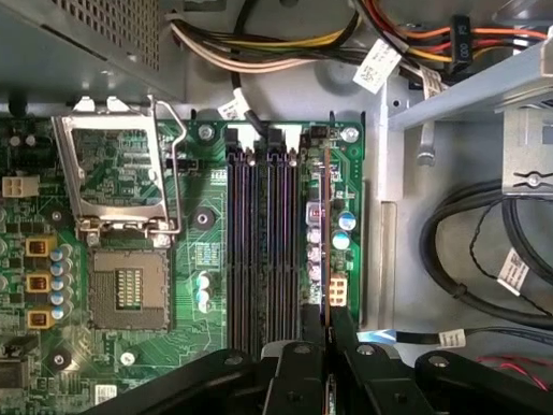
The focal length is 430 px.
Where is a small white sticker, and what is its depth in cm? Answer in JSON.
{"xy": [382, 59], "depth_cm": 18.5}
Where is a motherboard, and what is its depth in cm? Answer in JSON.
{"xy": [119, 255], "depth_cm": 21.5}
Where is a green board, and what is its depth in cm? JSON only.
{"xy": [98, 370], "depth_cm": 22.0}
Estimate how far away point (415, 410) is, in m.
0.083
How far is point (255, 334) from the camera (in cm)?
21.4
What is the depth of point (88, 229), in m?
0.212
